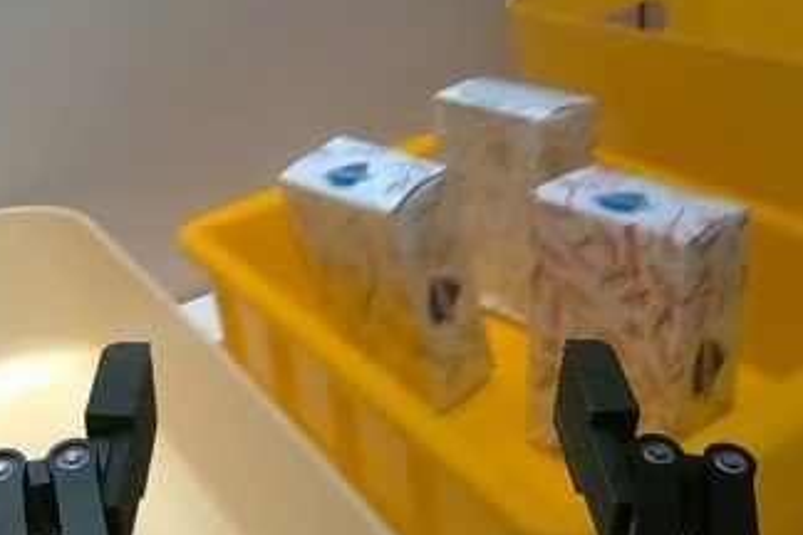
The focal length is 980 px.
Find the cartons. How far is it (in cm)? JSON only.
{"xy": [382, 263], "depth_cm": 35.2}
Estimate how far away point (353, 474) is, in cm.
34.6
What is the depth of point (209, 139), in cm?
49.6
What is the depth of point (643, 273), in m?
0.30
